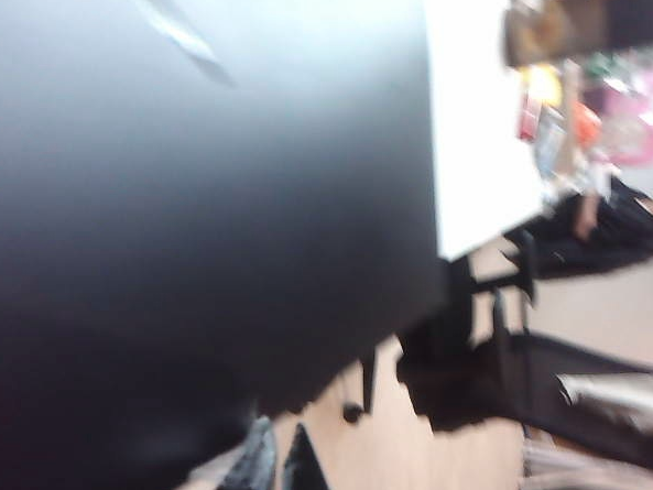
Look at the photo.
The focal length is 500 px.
[request] what's the real distance point x=471, y=413 to point x=67, y=0
In millimetres, please.
[reply] About 1464 mm apart.
[request] i need the depth for point x=205, y=64
In millimetres, please.
[reply] I'd estimate 103 mm.
[request] Depth estimate for point x=471, y=413, please. In millimetres, please.
[reply] 1380 mm from the camera.
[request] Looking at this photo, is point x=120, y=304 or point x=611, y=335 farther from where the picture was taken?
[reply] The farther one is point x=611, y=335.
[request] Let me know the depth of point x=359, y=402. In millimetres, please.
[reply] Roughly 1893 mm.
